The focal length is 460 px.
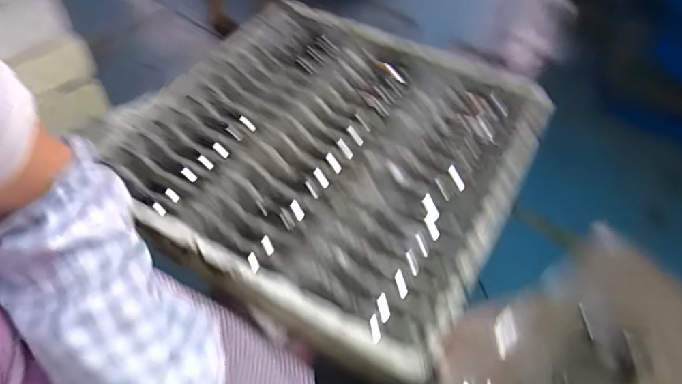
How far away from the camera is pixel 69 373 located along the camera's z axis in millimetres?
325

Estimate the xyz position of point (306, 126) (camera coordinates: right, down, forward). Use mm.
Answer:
(-57, -109, 767)

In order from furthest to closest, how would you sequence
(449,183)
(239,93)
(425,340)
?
1. (239,93)
2. (449,183)
3. (425,340)

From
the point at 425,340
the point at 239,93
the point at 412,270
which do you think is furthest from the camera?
the point at 239,93

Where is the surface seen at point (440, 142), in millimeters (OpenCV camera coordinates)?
(161, -80, 748)

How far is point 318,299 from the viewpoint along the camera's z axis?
544 millimetres

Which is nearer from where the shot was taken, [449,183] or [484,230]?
[484,230]

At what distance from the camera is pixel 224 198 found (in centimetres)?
65.4

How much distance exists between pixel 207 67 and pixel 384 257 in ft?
1.54

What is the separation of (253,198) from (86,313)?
0.35 m

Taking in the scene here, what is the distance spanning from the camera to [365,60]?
0.88m

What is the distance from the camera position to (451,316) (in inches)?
21.09

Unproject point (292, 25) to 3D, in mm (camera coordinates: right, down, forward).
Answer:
(-97, -332, 918)

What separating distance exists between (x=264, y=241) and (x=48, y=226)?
11.83 inches

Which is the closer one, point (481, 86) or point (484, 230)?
point (484, 230)

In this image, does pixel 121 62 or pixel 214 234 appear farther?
pixel 121 62

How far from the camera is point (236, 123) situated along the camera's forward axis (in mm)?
764

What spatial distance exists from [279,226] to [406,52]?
43.3cm

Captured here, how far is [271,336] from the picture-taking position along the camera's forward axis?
60.0 centimetres

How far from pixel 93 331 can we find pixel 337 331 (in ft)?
0.85

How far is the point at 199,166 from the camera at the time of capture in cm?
70.1

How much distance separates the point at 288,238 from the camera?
63.0cm

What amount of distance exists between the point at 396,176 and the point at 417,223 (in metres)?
0.08
